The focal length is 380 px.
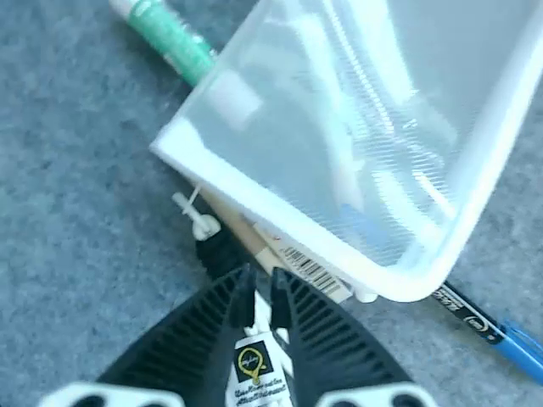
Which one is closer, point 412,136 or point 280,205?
point 280,205

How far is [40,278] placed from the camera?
0.17m

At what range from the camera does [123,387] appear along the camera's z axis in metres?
0.07

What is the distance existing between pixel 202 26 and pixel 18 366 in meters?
0.18

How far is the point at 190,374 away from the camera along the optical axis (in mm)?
83

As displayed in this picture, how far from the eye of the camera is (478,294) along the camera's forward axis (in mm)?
192

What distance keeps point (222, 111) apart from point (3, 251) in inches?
4.56

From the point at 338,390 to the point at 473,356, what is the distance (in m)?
0.15

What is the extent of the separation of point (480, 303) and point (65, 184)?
0.678 ft

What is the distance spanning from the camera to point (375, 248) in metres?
0.18

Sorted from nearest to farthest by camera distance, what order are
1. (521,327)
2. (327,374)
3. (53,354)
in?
(327,374) < (53,354) < (521,327)

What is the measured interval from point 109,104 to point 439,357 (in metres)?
0.20

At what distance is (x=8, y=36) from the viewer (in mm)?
175

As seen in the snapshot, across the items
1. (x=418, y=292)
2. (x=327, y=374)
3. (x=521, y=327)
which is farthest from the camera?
(x=521, y=327)

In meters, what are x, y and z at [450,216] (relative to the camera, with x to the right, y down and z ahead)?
(0.072, 0.005, 0.163)

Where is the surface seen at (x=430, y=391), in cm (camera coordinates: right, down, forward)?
(7.4, 9.3, 19.1)

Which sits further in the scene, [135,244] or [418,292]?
[135,244]

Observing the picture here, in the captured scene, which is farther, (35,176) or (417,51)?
(417,51)

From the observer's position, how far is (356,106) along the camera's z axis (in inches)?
7.49

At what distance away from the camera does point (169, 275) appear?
0.18 metres

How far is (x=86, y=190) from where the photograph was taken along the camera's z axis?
6.89 inches

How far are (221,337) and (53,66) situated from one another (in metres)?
0.15

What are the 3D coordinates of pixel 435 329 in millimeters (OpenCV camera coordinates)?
(76, 62, 190)
